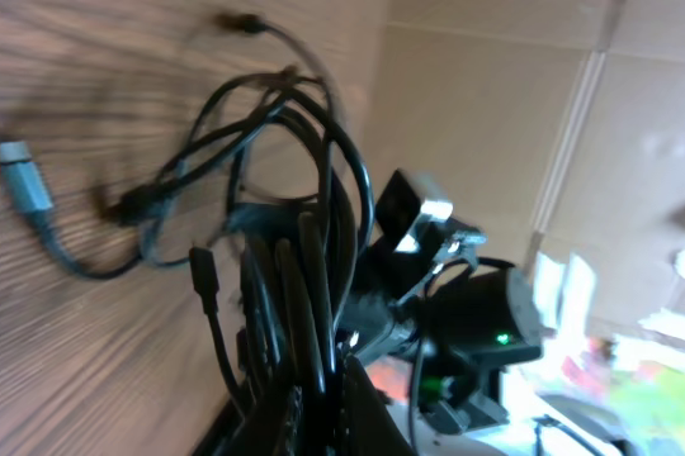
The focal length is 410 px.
Estimate the camera's range to the connector at x=12, y=152. Tell me briefly. Roughly 0.152 m from the viewpoint.
